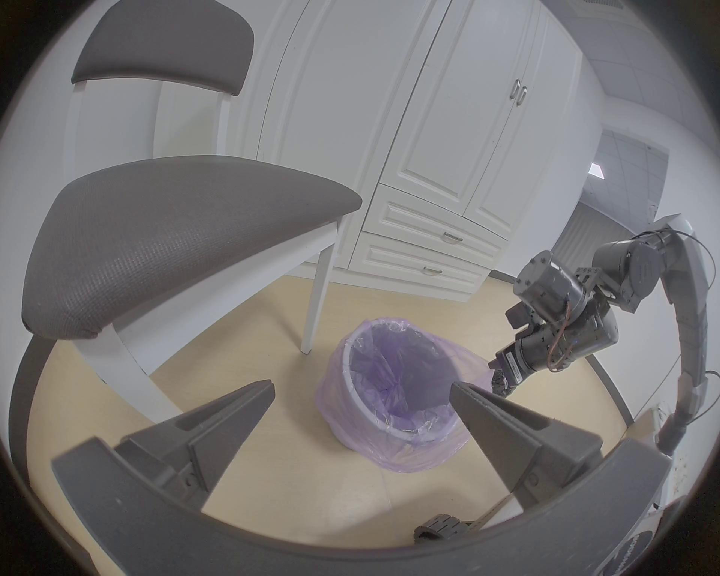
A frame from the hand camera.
Relative to the camera, the spot at (448, 165) sits at a depth of 59.7 cm.
Ranking the spot at (437, 146) and the spot at (266, 458) by depth, the farther comes out as the spot at (437, 146).
Depth comparison of the spot at (443, 212) and the spot at (440, 271): the farther is the spot at (440, 271).
The distance between the lens and the spot at (230, 183) is 14.8 cm.
The camera is separated from the spot at (400, 189) by 63.2 cm.
The spot at (443, 212) and the spot at (440, 271) sit about 30.2 cm from each other.
The direct distance between the spot at (266, 458) and the spot at (437, 146) works out to 98.5 cm.
